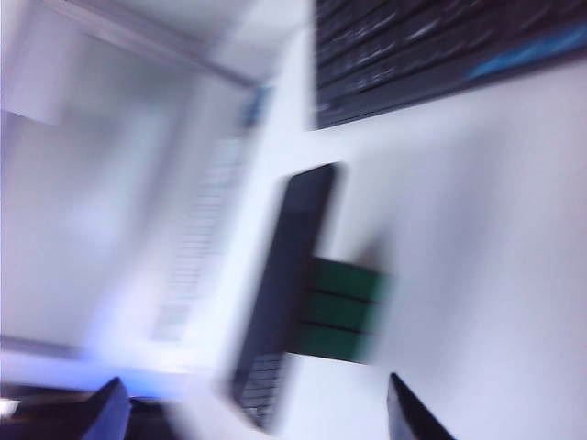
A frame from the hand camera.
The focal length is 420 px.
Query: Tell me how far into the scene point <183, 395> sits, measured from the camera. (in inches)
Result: 27.3in
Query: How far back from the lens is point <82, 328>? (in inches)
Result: 28.7in
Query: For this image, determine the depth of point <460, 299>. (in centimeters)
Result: 21.7cm
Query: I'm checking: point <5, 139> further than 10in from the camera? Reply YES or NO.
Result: YES
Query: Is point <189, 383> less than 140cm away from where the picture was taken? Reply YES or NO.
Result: YES
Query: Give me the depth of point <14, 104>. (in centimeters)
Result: 66.6cm
